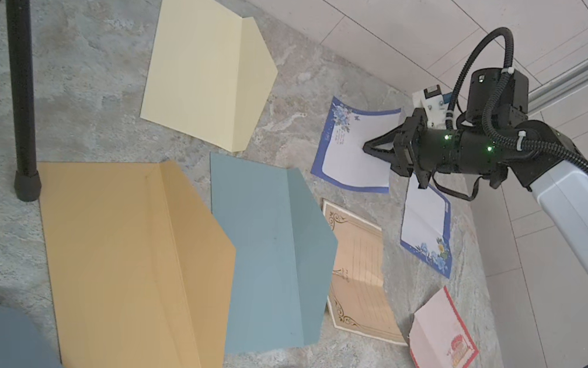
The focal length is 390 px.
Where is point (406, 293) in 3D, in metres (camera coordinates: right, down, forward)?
(0.177, 0.161, 0.587)

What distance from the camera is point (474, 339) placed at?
0.65 metres

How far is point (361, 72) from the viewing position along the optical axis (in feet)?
2.41

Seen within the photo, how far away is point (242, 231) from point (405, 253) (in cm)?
29.1

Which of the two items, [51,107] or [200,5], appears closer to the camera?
[51,107]

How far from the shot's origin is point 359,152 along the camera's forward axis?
64.4cm

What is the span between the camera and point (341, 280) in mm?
524

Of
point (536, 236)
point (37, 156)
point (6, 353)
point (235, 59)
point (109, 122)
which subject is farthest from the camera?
point (536, 236)

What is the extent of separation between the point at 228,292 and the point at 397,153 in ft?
1.05

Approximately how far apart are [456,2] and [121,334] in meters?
0.64

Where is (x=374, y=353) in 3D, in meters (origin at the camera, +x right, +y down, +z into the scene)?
(0.111, 0.216, 0.510)

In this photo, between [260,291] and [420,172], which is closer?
[260,291]

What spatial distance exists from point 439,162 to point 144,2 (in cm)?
42.7

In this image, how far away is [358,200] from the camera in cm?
59.9

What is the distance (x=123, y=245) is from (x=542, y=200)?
45.1cm

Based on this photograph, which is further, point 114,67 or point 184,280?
point 114,67

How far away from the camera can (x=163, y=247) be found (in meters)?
0.40

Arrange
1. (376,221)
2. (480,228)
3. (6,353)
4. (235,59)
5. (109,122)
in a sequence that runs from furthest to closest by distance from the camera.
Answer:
(480,228)
(376,221)
(235,59)
(109,122)
(6,353)

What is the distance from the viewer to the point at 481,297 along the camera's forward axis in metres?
0.70

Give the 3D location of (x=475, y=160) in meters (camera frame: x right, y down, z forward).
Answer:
(0.246, -0.028, 0.507)

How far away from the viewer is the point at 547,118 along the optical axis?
2.529 feet

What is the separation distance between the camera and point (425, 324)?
584 millimetres

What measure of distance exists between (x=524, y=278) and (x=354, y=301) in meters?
0.46
